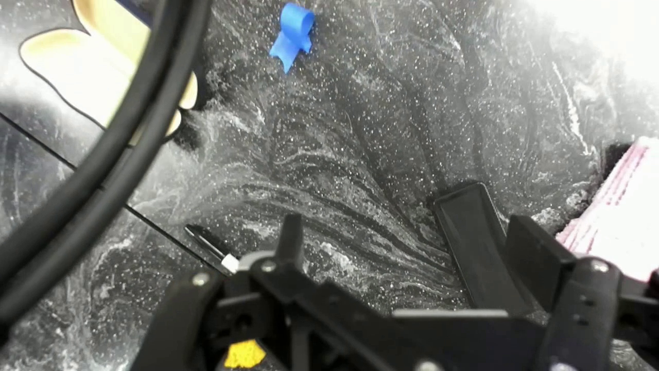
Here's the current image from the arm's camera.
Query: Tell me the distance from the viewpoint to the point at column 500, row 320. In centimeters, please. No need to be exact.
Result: About 9 cm from the camera.
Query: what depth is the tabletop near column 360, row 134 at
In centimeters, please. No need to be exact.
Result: Maybe 36 cm.
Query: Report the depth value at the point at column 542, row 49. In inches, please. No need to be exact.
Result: That's 13 in.
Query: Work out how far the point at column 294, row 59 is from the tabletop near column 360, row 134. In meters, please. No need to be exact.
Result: Roughly 0.09 m.
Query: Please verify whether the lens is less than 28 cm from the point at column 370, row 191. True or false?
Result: false
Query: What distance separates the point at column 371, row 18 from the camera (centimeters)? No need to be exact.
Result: Roughly 35 cm.
